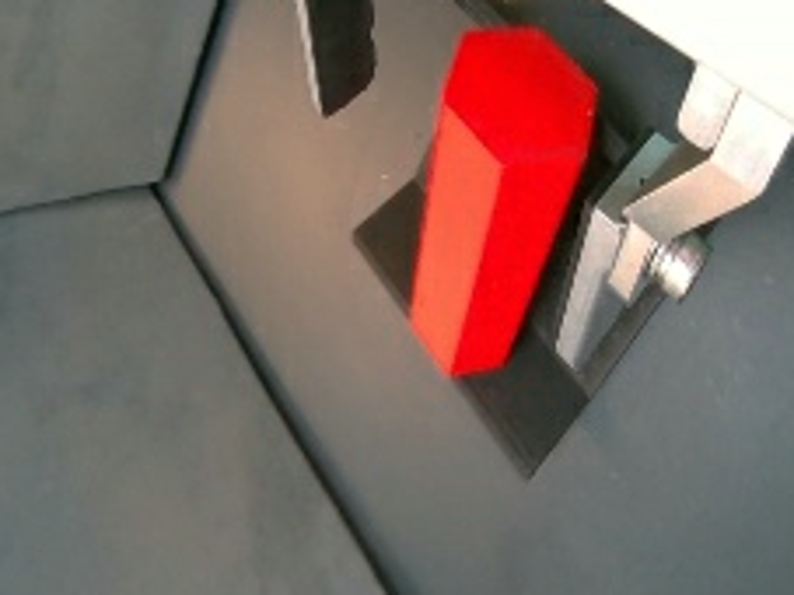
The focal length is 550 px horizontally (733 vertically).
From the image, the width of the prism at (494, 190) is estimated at 4 cm.
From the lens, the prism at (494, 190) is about 16 cm away.
